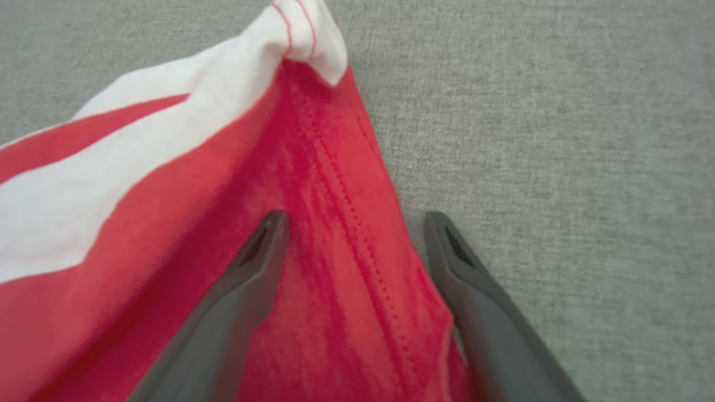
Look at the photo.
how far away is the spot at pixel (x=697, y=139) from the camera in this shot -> The spot at pixel (x=697, y=139) sits about 94 mm away.
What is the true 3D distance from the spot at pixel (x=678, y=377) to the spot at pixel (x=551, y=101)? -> Estimated: 75 mm.
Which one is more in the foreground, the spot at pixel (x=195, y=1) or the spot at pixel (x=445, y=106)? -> Going with the spot at pixel (x=445, y=106).
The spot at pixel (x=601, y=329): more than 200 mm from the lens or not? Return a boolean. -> False
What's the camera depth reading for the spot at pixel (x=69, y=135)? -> Looks like 106 mm.
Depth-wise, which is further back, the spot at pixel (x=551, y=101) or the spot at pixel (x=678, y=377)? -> The farther one is the spot at pixel (x=551, y=101).
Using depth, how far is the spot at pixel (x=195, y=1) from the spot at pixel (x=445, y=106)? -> Somewhere around 117 mm.
